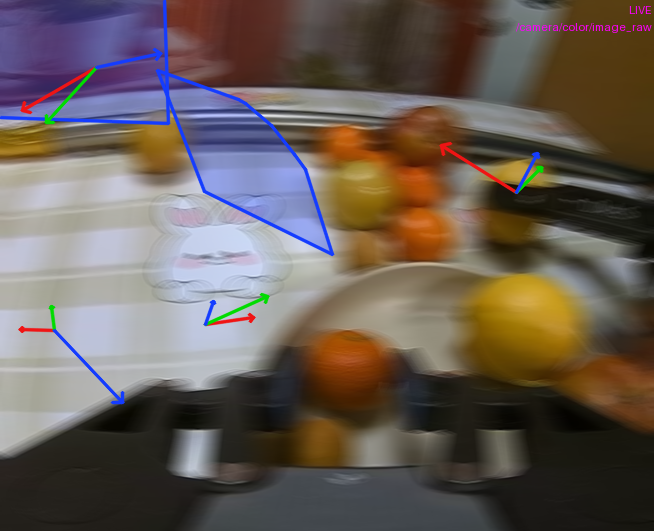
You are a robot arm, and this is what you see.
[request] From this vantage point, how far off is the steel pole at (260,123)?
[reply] 11.8 inches.
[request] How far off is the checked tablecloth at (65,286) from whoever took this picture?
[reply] 7.4 inches.
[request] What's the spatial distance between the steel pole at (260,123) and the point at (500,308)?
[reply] 9.1 inches.
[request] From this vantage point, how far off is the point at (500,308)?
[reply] 6.5 inches.
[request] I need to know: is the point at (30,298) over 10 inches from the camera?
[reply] No.
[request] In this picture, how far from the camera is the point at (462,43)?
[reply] 25.2 inches.
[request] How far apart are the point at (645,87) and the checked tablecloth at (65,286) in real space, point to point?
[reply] 30.2 inches.
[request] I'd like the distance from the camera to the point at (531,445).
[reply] 2.6 inches.
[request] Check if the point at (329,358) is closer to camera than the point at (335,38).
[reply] Yes.
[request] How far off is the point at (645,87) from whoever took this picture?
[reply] 16.9 inches.
